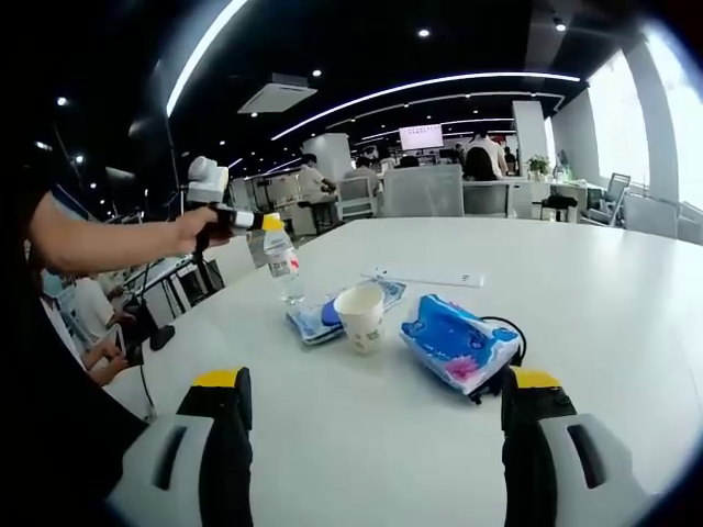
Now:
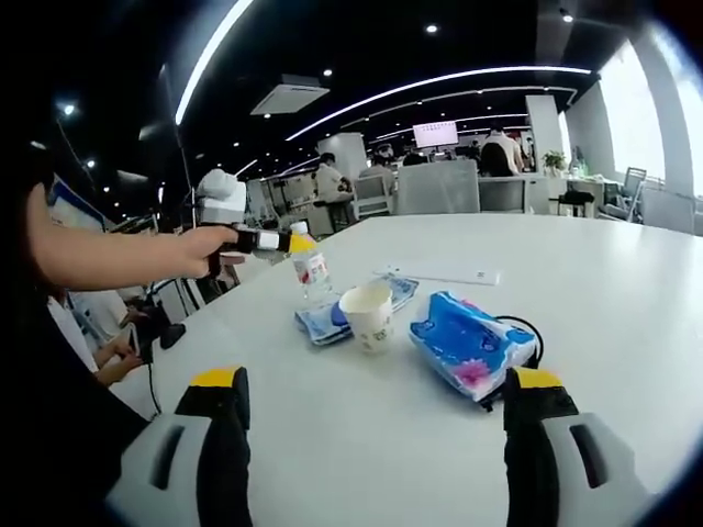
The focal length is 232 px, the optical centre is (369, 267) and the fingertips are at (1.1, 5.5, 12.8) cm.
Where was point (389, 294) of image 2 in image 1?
[381, 297]
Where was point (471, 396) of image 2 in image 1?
[461, 390]
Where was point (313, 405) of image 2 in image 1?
[309, 402]
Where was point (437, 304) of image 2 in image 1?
[427, 306]
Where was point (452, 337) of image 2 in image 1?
[441, 336]
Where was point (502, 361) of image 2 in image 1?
[489, 357]
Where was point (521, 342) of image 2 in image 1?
[505, 340]
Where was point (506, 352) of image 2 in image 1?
[493, 349]
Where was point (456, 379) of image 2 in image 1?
[447, 374]
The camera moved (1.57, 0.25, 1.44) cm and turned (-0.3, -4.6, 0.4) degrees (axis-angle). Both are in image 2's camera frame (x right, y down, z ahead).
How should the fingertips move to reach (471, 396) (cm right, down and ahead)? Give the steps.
Match in image 1: (461, 390)
Lens distortion: too large to triangulate
Depth ≈ 19.2 cm
Right of the camera ≈ 10.4 cm
Down from the camera ≈ 13.2 cm
Offset = (right, down, depth) - fingertips = (10.4, 13.2, 19.2) - (1.1, 5.5, 12.8) = (9.3, 7.7, 6.4) cm
Between the fingers? no
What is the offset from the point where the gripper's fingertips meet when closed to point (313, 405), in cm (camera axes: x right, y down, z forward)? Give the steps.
Match in image 1: (309, 402)
Lens distortion: too large to triangulate
Depth ≈ 25.4 cm
Right of the camera ≈ -7.2 cm
Down from the camera ≈ 17.8 cm
Offset = (right, down, depth) - fingertips = (-7.2, 17.8, 25.4) - (1.1, 5.5, 12.8) = (-8.3, 12.3, 12.6) cm
Between the fingers? no
